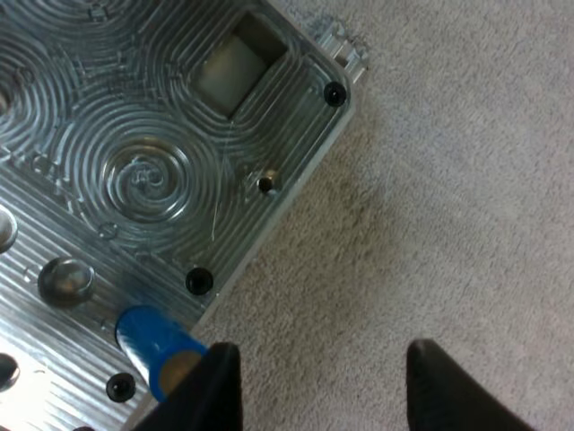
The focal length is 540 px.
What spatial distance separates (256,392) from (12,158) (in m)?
0.159

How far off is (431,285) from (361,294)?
0.045 metres

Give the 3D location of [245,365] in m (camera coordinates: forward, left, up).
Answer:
(0.272, 0.024, -0.070)

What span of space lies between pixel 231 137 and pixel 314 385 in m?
0.144

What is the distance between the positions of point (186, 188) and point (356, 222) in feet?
0.386

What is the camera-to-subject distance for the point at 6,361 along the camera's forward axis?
0.598 ft

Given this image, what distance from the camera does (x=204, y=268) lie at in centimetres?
20.7

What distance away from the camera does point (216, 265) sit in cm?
20.9

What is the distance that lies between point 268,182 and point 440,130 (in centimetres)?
14.1

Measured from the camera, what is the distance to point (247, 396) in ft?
0.895

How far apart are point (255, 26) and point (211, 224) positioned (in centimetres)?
7.9

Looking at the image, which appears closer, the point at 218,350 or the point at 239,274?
the point at 218,350

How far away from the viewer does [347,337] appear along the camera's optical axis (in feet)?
0.960

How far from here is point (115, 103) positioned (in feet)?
0.637

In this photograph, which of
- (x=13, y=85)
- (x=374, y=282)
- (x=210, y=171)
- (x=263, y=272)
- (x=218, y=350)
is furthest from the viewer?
(x=374, y=282)

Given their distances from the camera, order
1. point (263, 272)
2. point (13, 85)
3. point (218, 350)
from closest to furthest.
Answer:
point (218, 350), point (13, 85), point (263, 272)

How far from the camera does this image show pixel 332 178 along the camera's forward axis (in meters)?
0.289

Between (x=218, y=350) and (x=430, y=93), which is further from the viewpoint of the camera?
(x=430, y=93)

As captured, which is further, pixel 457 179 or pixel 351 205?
pixel 457 179

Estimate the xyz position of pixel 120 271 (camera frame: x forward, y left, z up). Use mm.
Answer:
(195, 62, -17)

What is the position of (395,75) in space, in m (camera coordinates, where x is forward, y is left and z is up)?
(0.303, -0.056, 0.082)

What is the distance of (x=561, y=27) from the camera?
34.8cm

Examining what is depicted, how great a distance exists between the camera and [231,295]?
26.9 centimetres
